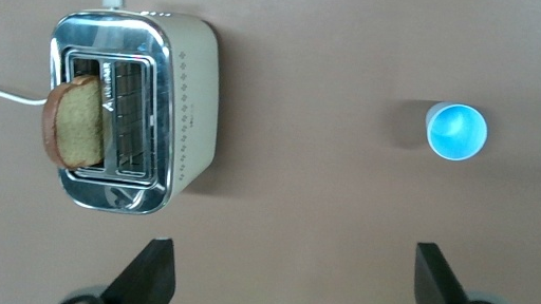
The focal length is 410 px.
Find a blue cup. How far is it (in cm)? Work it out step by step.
Location: (455, 127)
Edge pixels: (456, 103), (456, 159)
Size in pixels = 159 − 103 = 56 px
True size ≈ 8.1 cm
Depth = focal length × true size ÷ size in pixels = 410 × 8.1 ÷ 56 = 59.3 cm
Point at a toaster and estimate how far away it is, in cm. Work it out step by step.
Location: (154, 62)
Edge pixels: (134, 12), (134, 213)
Size in pixels = 213 − 12 = 201 px
True size ≈ 25.0 cm
Depth = focal length × true size ÷ size in pixels = 410 × 25.0 ÷ 201 = 51.0 cm
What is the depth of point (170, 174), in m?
0.505
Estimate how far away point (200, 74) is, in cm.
55.8
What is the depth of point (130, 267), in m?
0.129
